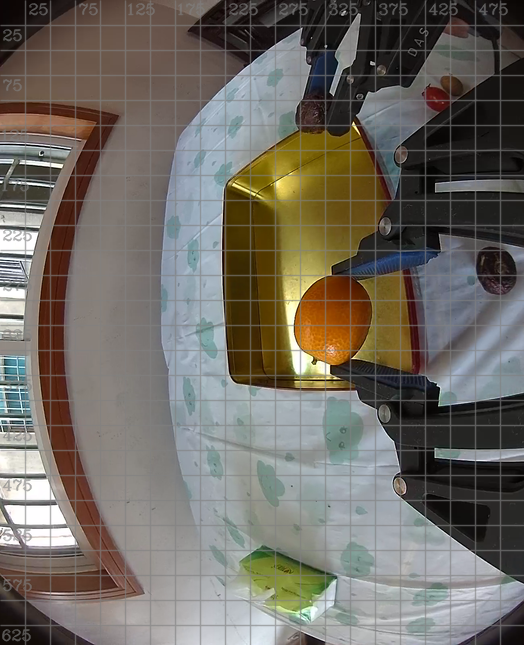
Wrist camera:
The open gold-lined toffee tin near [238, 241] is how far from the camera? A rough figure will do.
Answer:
264mm
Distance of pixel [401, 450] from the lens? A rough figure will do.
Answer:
69mm
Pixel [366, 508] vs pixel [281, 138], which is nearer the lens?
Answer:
pixel [366, 508]
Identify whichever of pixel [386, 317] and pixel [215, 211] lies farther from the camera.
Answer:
pixel [215, 211]
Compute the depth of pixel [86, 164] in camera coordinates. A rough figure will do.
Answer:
450mm
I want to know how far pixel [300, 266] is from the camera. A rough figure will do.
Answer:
249mm
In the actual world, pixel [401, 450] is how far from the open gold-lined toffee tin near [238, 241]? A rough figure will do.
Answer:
250mm
